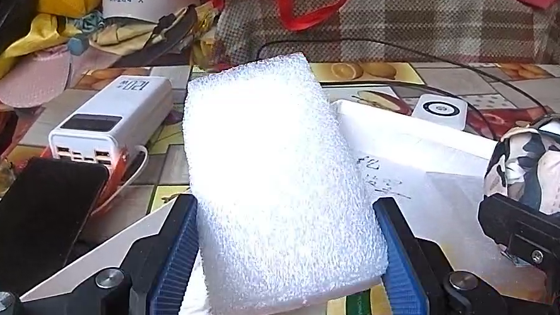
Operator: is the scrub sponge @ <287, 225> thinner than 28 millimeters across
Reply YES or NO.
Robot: NO.
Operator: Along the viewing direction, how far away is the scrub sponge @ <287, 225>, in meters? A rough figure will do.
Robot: Approximately 0.11 meters.
